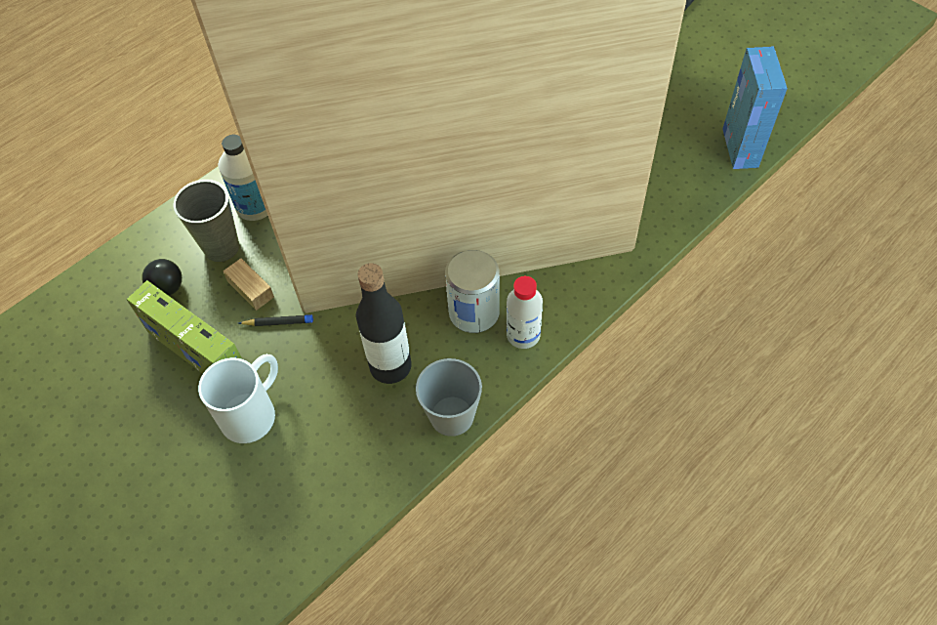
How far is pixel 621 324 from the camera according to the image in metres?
2.305

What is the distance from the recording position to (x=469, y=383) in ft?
3.970

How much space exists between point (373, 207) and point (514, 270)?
10.95 inches

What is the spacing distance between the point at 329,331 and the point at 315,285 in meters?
0.076

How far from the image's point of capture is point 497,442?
2.146m

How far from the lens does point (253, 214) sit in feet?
4.660

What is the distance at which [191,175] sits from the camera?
261.5 centimetres

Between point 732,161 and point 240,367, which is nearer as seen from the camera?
point 240,367

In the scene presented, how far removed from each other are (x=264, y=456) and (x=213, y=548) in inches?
5.29

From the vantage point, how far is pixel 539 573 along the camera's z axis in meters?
1.981

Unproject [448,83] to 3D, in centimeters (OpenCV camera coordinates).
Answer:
(-2.2, -25.6, 101.5)

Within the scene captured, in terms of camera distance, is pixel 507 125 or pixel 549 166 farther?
pixel 549 166

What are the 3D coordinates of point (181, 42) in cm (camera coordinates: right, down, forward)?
(-92.1, -86.5, 291.1)

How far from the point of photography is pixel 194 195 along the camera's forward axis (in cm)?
134.5

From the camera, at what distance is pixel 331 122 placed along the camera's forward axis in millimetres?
1028

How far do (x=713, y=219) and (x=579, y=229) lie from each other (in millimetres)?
245

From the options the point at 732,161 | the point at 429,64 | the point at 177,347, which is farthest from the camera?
the point at 732,161
